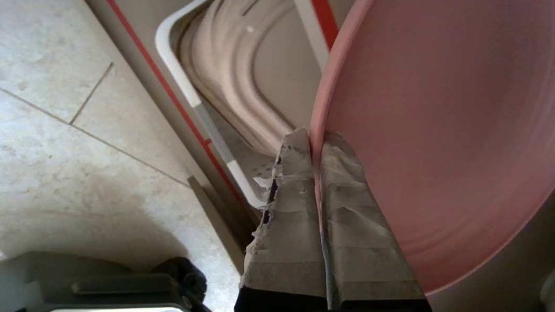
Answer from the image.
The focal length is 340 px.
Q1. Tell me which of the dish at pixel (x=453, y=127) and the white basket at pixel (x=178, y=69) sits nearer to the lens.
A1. the dish

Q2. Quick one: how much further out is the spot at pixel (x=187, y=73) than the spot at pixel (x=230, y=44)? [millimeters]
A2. roughly 100 millimeters

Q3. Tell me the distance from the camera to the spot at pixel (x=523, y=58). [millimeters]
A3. roughly 195 millimeters

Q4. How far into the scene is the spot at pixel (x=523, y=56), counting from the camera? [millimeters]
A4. roughly 194 millimeters

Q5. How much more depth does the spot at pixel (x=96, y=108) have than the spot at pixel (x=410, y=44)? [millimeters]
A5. roughly 457 millimeters

